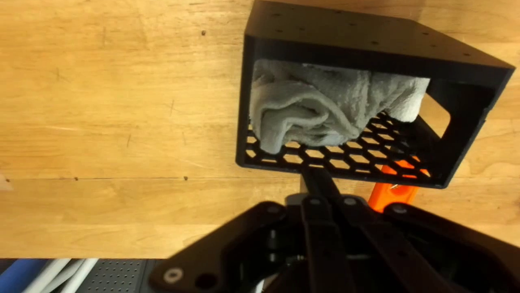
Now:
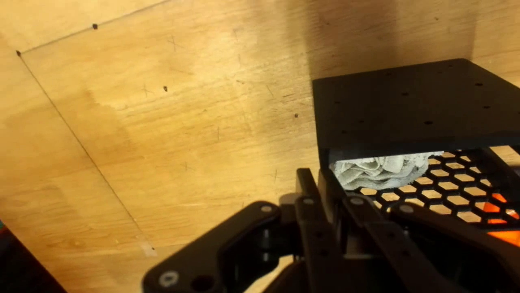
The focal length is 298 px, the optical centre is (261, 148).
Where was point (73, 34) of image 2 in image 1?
out of view
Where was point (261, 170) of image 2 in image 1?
[154, 96]
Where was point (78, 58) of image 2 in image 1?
out of view
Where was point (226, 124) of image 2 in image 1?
[115, 26]
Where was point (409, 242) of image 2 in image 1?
on the gripper
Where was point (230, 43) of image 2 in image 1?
out of view
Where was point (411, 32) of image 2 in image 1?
out of view
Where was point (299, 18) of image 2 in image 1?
out of view
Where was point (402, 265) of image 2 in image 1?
on the gripper
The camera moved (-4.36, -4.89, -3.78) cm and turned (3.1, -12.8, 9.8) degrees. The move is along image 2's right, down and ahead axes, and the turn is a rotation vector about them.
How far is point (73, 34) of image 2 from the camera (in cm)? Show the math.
Match in image 1: out of view, so can't triangulate
Estimated depth ≈ 30.4 cm
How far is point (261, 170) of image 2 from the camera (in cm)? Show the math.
Match in image 1: (154, 96)
Lens distortion: small
With the camera's turn undone = (154, 96) rotated by (-3.1, 12.8, -9.8) degrees = (219, 127)
Shift in y = 127 - 170 = -43 px
Pixels from centre = 127 - 148 = -21 px
Depth = (focal length * move down - pixels from centre * move ahead) / shift = (298 * (-4.89) - (-21) * (-3.78)) / (-43) = (-1457.22 - 79.38) / (-43) = -1536.6 / (-43) = 35.7 cm
